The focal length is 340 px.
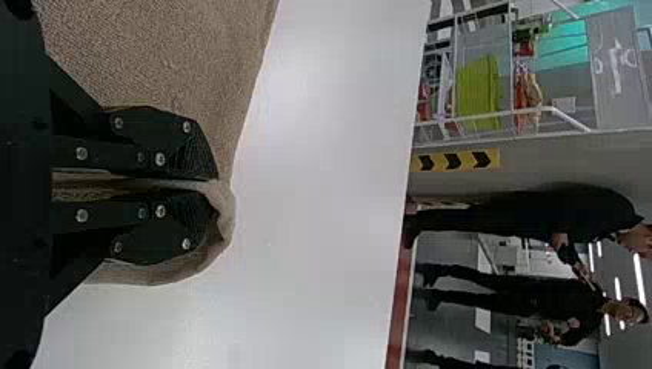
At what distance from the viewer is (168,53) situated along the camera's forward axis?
21.7cm

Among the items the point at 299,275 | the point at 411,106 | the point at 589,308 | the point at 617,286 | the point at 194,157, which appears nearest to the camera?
the point at 194,157

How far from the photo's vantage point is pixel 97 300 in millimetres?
185

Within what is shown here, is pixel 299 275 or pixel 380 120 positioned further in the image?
pixel 380 120

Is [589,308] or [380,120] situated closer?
[380,120]

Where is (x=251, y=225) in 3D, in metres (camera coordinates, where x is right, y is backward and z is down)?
(-0.068, -0.284, 0.036)

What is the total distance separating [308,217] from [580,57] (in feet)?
8.60

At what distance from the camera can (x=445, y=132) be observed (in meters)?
2.31

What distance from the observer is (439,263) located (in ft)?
12.38

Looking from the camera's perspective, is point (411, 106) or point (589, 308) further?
point (589, 308)

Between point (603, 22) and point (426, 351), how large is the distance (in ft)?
10.03

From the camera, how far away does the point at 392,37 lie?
1.906ft

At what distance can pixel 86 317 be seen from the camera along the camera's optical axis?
180mm

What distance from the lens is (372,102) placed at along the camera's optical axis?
50.0 cm

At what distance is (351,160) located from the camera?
1.437 feet

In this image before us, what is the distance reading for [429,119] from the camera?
6.374 ft

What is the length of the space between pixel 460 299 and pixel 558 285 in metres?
0.95

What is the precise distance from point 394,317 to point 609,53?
2.20 metres

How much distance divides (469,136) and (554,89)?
903 mm

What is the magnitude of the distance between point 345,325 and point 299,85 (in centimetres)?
28.7

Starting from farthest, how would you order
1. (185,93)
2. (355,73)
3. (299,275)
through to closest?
(355,73), (299,275), (185,93)

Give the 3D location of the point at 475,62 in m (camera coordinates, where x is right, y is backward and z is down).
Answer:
(0.779, -1.787, -0.651)

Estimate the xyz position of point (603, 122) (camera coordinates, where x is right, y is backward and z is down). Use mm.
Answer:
(1297, -1574, -290)
